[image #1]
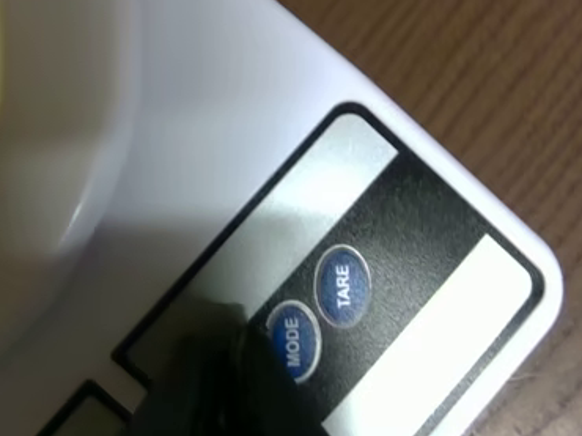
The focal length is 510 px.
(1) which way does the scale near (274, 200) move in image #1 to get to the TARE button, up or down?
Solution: down
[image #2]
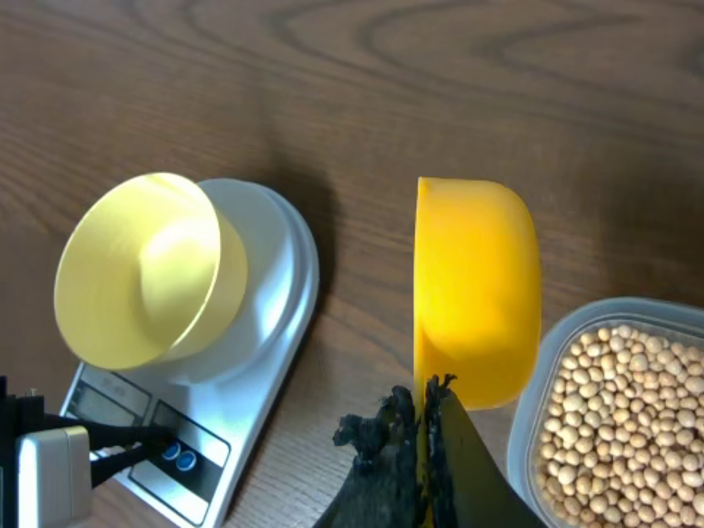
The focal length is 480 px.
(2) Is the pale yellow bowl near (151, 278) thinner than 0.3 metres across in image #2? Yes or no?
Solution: yes
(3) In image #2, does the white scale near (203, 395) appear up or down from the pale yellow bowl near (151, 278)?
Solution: down
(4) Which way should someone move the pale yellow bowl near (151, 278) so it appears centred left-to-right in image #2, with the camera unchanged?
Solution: right
